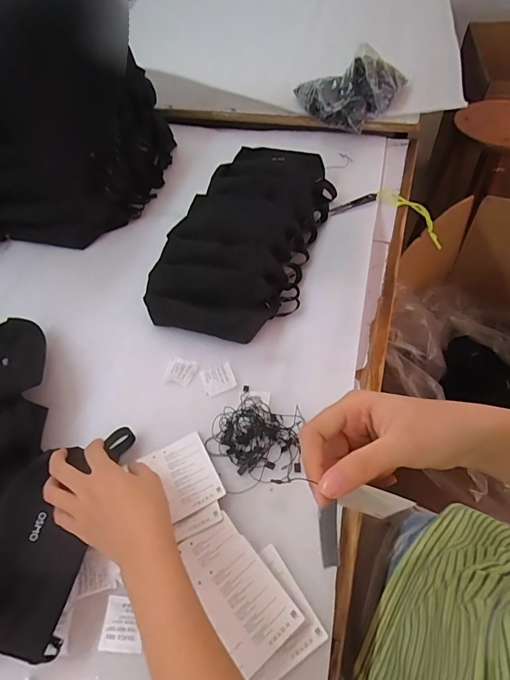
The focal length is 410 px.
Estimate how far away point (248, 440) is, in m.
0.457
